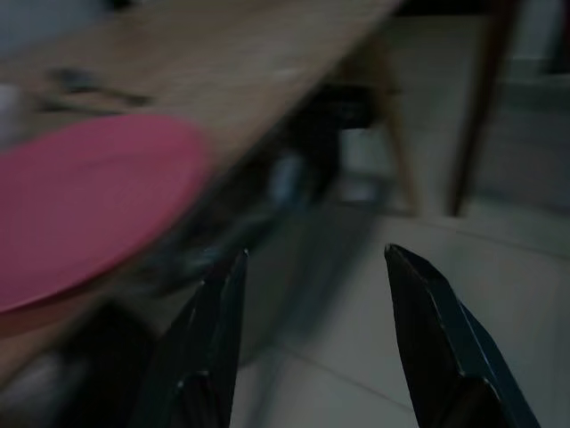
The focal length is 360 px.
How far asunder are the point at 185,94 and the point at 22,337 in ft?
1.012

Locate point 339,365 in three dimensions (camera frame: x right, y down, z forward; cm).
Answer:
(12.4, 36.5, 85.5)

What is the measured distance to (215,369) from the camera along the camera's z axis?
0.068 metres

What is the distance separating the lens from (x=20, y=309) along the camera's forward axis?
0.215m

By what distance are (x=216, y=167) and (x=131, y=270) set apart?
0.366 ft

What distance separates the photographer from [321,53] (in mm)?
455

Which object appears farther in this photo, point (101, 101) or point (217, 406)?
point (101, 101)

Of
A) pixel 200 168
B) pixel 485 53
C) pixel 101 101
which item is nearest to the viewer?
pixel 200 168

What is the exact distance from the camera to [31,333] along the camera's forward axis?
0.212 metres

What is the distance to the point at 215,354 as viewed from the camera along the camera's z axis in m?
0.069

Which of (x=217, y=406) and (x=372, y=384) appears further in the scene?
(x=372, y=384)

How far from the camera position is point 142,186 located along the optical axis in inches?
11.33

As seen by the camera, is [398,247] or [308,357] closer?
[398,247]

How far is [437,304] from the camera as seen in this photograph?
7.7 centimetres

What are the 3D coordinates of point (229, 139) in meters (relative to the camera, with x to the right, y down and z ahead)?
(-0.055, -0.068, 0.336)

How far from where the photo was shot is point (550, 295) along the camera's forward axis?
2.825 feet

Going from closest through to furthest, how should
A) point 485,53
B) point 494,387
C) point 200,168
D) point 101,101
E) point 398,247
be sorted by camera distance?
1. point 494,387
2. point 398,247
3. point 200,168
4. point 101,101
5. point 485,53

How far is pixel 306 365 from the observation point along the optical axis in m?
0.873

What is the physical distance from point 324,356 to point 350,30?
71.3cm

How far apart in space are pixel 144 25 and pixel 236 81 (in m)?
0.566

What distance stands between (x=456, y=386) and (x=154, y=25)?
3.097 ft

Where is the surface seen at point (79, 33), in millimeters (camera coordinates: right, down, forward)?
(-519, -446, 884)
